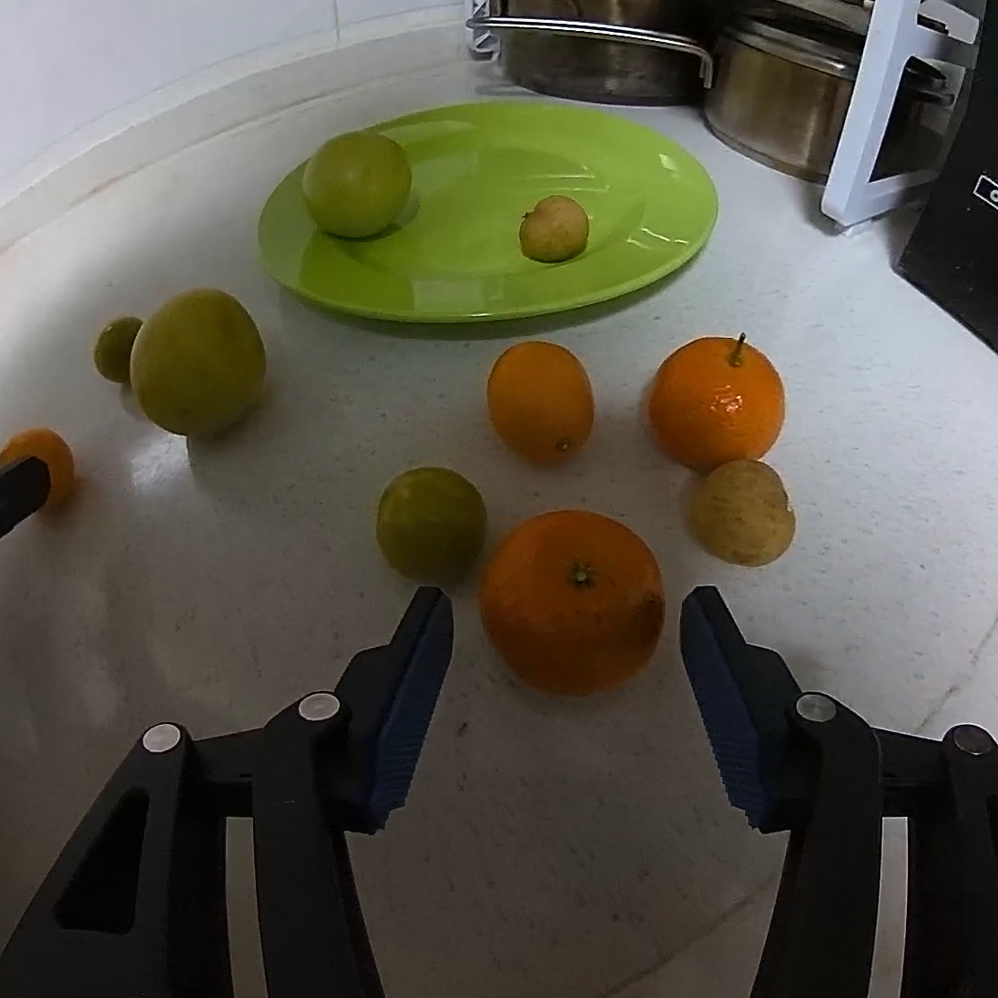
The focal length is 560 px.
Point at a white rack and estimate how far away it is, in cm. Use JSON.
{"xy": [877, 119], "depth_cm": 20.1}
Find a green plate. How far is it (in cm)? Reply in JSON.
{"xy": [631, 187], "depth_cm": 26.6}
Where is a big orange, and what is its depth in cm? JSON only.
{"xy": [571, 599], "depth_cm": 11.0}
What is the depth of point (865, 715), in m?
0.125
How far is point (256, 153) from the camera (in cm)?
32.5
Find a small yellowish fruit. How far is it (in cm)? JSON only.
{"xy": [553, 229], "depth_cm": 20.9}
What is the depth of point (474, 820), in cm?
11.0
